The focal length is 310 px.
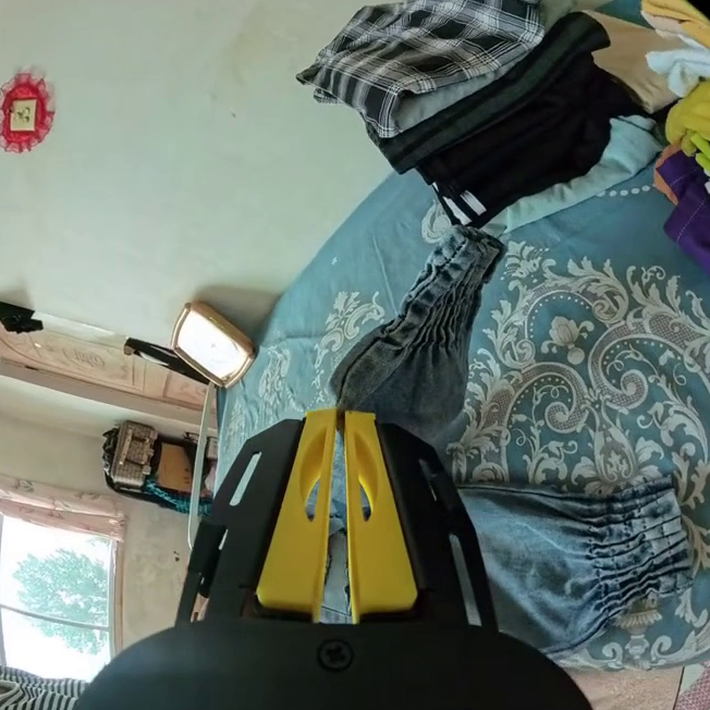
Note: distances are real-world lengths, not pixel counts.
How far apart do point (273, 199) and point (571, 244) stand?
83.0 centimetres

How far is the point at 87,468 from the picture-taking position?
2350 mm

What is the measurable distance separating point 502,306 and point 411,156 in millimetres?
233

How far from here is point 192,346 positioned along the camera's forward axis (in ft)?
4.456

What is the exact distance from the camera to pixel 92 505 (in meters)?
2.174

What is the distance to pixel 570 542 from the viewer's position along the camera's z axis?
0.663 feet

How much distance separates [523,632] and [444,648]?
303mm

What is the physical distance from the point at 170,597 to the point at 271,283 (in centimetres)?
354.6

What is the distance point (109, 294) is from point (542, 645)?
170.8 centimetres

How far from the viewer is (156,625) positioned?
1990 millimetres

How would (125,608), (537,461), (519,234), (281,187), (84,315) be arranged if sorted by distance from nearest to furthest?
(537,461) < (519,234) < (281,187) < (84,315) < (125,608)

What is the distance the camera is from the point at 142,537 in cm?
241.3

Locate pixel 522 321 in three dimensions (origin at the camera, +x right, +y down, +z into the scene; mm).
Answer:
(217, -51, 372)

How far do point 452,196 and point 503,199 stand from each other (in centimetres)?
7.3

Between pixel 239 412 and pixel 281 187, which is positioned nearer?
pixel 281 187

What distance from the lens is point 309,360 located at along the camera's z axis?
2.769 ft

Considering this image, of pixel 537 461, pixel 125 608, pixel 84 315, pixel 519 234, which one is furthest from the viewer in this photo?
pixel 125 608

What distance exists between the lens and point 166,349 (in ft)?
4.919

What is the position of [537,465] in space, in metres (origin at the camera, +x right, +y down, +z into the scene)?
(0.203, 0.111, 0.287)

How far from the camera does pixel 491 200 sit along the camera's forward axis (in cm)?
39.3

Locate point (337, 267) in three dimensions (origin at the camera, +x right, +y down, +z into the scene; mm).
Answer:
(-50, -255, 884)

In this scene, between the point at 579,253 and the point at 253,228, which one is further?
the point at 253,228

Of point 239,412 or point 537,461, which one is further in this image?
point 239,412
